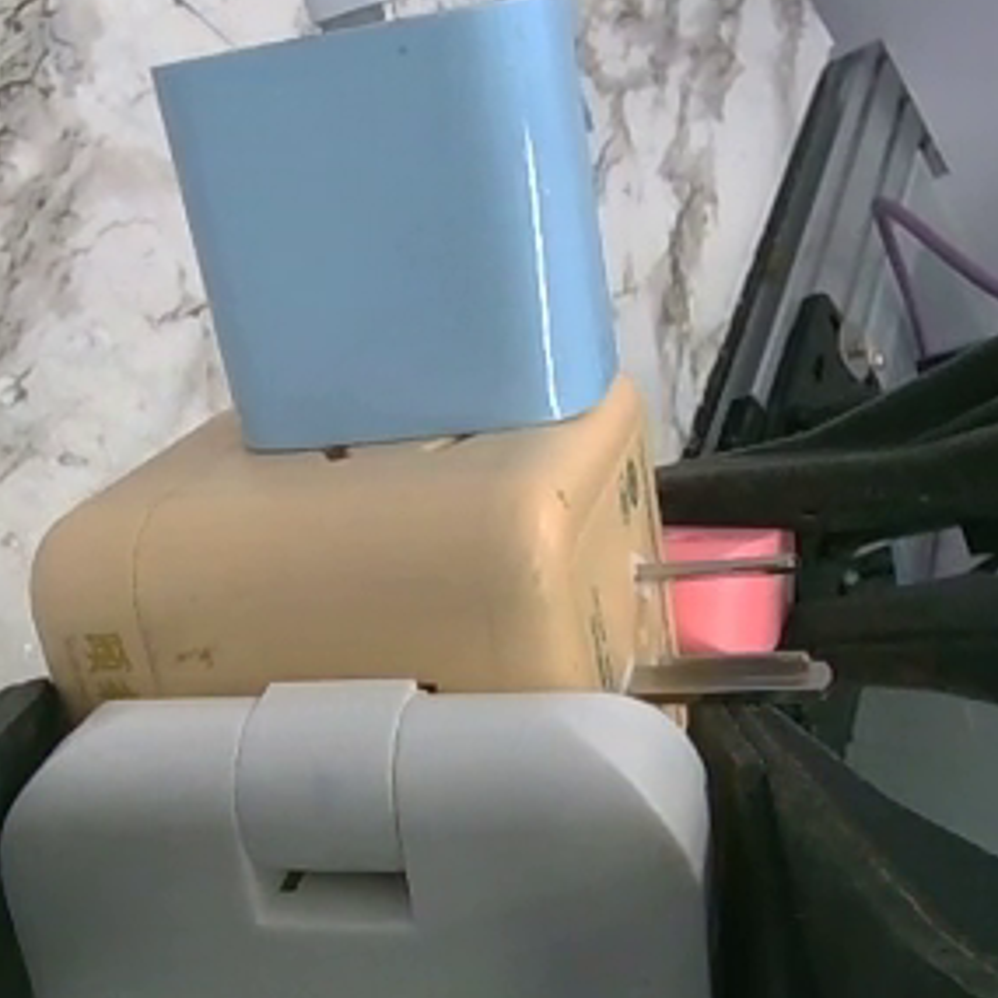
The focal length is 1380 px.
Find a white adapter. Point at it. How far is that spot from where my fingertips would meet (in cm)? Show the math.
Where the fingertips would meet: pixel (387, 723), depth: about 14.9 cm
White adapter: pixel (362, 943), depth: about 11.9 cm
Forward = object depth - fingertip depth = 11.9 - 14.9 = -3.0 cm
Right of the fingertips: about -0.1 cm
Down from the fingertips: about 1.5 cm
Distance = sqrt(forward^2 + right^2 + down^2) = sqrt((-3.0)^2 + (-0.1)^2 + 1.5^2) = 3.4 cm
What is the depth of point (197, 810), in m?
0.119
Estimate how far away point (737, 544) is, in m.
0.189
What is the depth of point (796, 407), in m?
0.599
